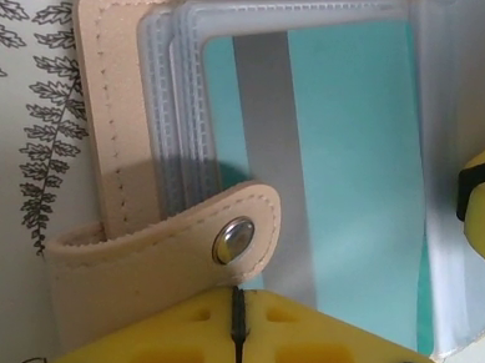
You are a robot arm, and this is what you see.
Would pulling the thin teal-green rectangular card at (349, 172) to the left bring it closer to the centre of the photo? yes
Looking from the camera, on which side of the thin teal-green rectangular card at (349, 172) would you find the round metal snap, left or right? left
